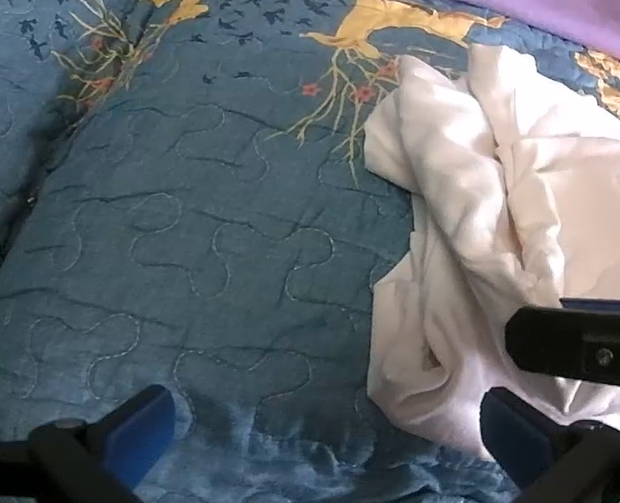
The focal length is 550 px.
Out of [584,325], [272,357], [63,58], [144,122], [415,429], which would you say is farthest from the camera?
[63,58]

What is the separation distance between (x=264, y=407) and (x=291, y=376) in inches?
0.63

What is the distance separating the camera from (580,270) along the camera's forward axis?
0.188m

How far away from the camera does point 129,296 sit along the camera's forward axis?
0.731 ft

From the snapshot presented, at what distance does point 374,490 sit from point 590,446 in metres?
0.135

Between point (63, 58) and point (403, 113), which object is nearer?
point (403, 113)

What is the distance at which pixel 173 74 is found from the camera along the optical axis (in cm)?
29.6

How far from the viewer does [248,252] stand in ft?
0.781

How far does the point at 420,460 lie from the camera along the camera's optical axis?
0.202m

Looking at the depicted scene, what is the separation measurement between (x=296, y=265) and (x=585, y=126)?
0.514 ft

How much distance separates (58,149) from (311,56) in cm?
15.9

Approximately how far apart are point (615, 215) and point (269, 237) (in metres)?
0.150

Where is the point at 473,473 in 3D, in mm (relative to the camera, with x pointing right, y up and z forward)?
(66, -90, 203)

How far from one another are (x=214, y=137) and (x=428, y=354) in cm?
15.0

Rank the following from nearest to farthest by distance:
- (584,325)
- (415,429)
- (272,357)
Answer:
(584,325) < (415,429) < (272,357)

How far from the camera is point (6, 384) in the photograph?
0.676ft

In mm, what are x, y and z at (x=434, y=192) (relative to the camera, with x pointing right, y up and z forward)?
(46, 22, 201)

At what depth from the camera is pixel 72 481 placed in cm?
7.4

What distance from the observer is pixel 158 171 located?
0.256 metres

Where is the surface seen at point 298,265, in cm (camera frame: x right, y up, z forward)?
(-0.5, -0.6, 23.8)

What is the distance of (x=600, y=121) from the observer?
0.818 feet

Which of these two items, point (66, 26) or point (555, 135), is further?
point (66, 26)

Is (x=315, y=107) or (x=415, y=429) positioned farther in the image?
(x=315, y=107)
